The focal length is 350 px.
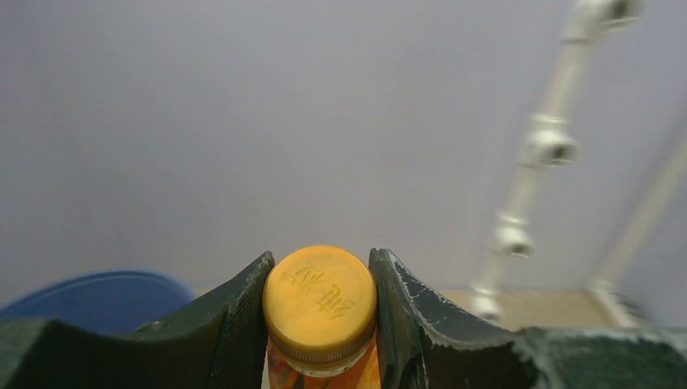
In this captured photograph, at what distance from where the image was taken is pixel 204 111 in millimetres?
571

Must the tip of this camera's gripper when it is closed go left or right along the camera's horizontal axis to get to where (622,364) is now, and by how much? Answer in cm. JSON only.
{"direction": "right", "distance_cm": 3.3}

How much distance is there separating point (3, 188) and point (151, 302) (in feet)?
0.812

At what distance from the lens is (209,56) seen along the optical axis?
0.526m

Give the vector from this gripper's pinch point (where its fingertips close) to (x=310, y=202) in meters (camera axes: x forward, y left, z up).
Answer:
(0.515, 0.063, 0.013)

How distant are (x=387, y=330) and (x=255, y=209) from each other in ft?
1.969

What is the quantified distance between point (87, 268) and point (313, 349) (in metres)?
0.686

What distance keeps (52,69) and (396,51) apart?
1.696 ft

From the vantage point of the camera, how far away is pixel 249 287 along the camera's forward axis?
0.101 metres

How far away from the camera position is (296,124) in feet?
1.913

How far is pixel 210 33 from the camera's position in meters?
0.508

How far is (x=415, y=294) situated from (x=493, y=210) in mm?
647

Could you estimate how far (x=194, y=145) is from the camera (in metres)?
0.600

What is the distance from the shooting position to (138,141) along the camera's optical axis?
595mm

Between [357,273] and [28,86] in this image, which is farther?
[28,86]

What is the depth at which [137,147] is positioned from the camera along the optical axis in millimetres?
600

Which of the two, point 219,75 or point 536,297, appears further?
point 536,297

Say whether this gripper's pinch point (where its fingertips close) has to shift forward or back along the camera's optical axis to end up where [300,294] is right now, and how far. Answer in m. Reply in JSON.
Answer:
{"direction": "back", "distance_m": 0.037}

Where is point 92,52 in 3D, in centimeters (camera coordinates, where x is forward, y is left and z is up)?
(52.0, 38.4, 21.6)

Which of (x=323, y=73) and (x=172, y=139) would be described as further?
(x=172, y=139)

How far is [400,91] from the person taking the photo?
1.819 ft

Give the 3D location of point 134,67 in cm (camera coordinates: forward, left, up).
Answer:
(53.3, 32.8, 19.7)

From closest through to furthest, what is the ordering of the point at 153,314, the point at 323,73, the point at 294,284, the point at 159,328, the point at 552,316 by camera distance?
the point at 159,328 < the point at 294,284 < the point at 153,314 < the point at 323,73 < the point at 552,316

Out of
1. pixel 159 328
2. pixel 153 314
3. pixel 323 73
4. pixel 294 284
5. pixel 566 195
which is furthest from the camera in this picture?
pixel 566 195

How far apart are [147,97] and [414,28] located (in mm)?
430

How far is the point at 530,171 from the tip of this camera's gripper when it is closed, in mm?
413

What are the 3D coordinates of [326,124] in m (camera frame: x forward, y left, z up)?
(0.584, 0.035, 0.119)
